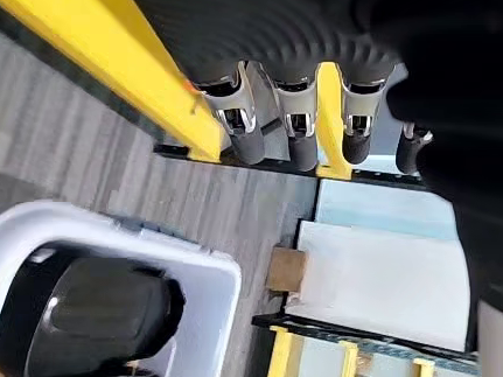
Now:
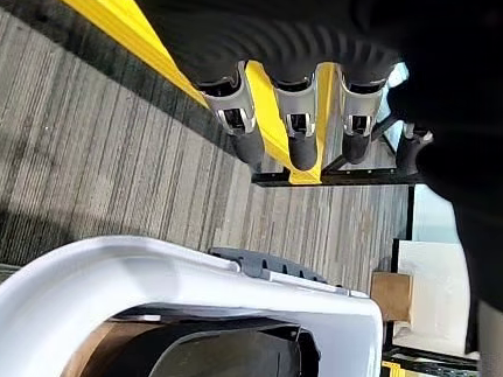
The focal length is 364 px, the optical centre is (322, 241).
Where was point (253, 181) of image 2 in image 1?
[155, 151]
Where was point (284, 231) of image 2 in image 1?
[183, 200]
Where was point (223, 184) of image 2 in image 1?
[122, 151]
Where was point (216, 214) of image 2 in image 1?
[113, 176]
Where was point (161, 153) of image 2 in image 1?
[61, 116]
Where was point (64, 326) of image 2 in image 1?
[6, 241]
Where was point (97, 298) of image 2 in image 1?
[23, 229]
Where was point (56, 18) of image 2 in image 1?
out of view
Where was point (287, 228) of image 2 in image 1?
[187, 198]
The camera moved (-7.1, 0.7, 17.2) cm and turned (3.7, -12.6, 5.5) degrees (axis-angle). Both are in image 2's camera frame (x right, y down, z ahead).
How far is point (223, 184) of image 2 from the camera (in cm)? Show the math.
Match in image 1: (122, 151)
Lens distortion: small
With the camera's turn undone = (122, 151) rotated by (-3.7, 12.6, -5.5) degrees = (212, 196)
Disparity in y = 196 - 184 = 12 px
Pixels from centre = 196 - 241 = -45 px
Depth = (focal length · move down - pixels from centre · move ahead) / disparity = (364 · 0.7 - (-45) · 17.2) / 12 = (254.8 - (-774)) / 12 = 1028.8 / 12 = 85.7 cm
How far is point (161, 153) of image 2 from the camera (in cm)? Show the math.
Match in image 1: (61, 116)
Lens distortion: small
With the camera's turn undone = (61, 116) rotated by (-3.7, 12.6, -5.5) degrees = (162, 173)
Disparity in y = 173 - 153 = 20 px
Pixels from centre = 173 - 241 = -68 px
Depth = (focal length · move down - pixels from centre · move ahead) / disparity = (364 · 0.7 - (-68) · 17.2) / 20 = (254.8 - (-1169.6)) / 20 = 1424.4 / 20 = 71.2 cm
